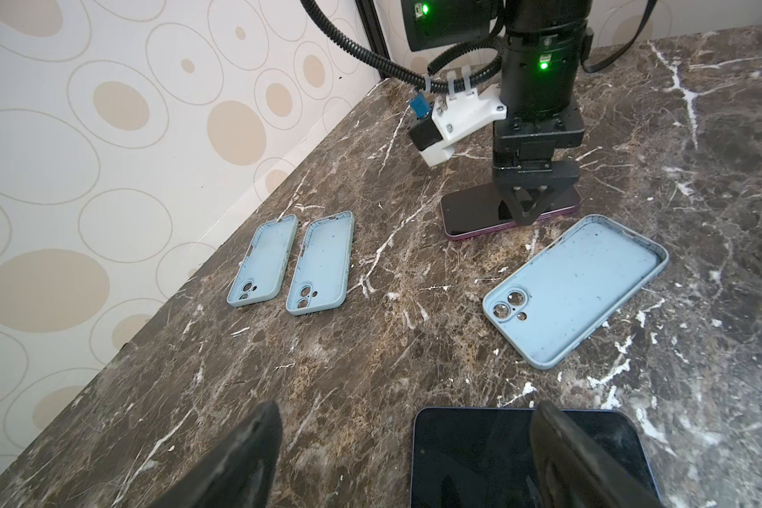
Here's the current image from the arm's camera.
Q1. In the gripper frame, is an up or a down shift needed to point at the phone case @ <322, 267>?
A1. down

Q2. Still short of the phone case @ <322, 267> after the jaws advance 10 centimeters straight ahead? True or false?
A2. true

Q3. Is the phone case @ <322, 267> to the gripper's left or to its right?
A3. left

